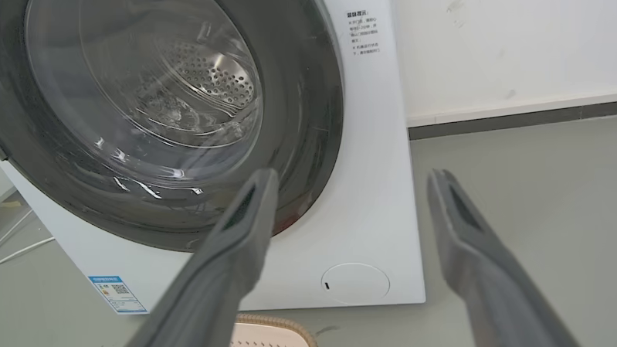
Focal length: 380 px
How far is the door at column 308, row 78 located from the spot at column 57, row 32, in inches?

13.5 inches.

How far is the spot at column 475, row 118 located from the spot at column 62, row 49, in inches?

37.2 inches.

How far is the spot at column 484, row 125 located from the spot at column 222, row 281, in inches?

43.8 inches.

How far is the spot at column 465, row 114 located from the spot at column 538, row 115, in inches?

8.1 inches.

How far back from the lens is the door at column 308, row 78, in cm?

39.0 centimetres.

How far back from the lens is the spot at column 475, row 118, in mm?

1038 millimetres.

